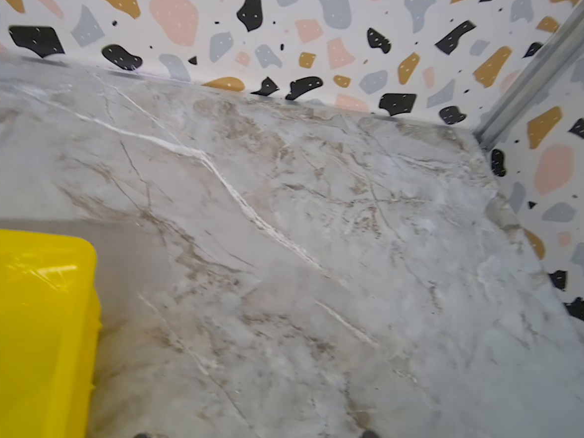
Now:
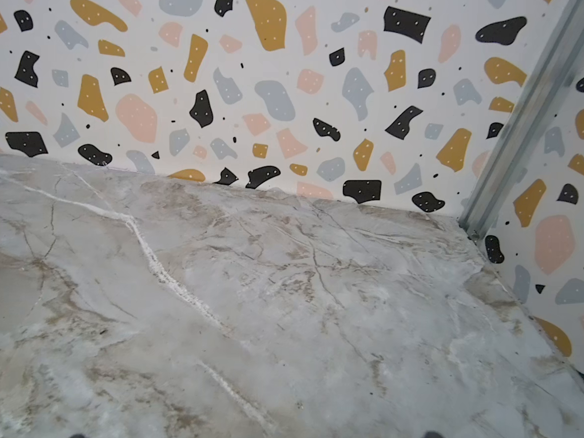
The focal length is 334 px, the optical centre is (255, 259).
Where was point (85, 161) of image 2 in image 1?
[111, 64]
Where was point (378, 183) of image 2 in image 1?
[413, 97]
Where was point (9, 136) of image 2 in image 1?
[13, 30]
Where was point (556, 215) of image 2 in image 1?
[563, 144]
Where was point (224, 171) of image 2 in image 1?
[266, 81]
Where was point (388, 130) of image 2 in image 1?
[437, 44]
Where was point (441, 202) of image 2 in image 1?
[463, 116]
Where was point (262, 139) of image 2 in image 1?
[311, 48]
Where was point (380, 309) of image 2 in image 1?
[429, 240]
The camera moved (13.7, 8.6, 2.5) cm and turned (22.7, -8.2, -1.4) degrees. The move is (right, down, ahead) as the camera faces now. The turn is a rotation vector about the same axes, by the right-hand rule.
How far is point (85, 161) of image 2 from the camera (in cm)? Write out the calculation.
Match in image 1: (111, 64)
Lens distortion: small, but non-square pixels can throw off triangulation
Depth ≈ 50.2 cm
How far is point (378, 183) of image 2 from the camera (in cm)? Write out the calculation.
Match in image 1: (413, 97)
Lens distortion: small, but non-square pixels can throw off triangulation
Depth ≈ 49.2 cm
